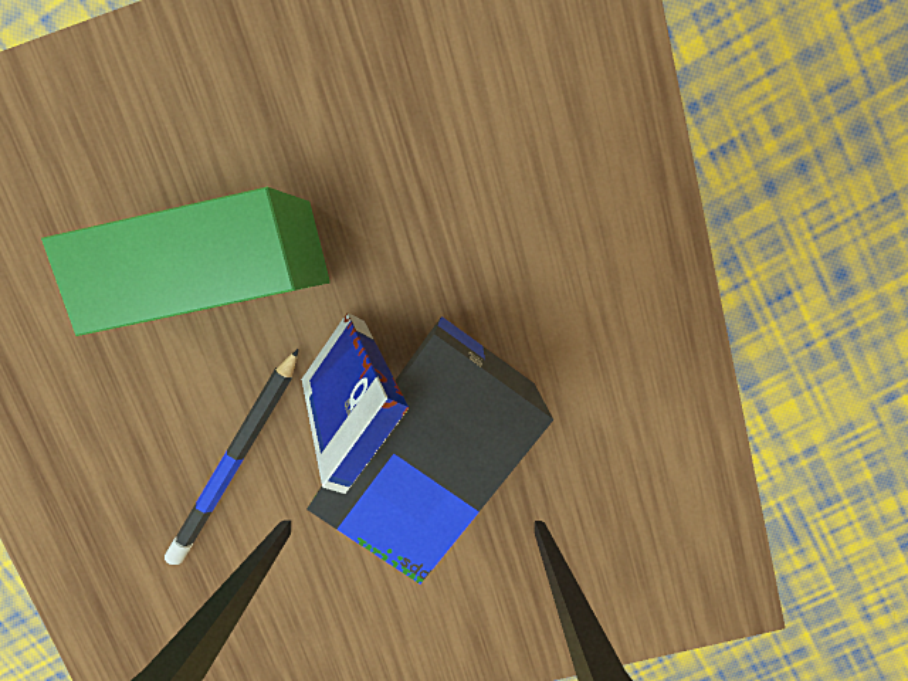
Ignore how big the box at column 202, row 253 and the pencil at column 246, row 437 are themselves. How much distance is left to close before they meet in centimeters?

3.0

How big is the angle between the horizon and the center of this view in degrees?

80

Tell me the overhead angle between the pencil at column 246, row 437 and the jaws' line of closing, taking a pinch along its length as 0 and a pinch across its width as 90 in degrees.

57

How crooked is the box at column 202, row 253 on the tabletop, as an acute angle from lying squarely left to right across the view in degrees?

12

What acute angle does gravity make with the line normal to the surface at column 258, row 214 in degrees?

0

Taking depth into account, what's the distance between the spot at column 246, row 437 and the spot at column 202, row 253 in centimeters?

10.6

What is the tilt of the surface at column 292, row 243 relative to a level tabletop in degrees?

90

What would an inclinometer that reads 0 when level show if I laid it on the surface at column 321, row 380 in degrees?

61

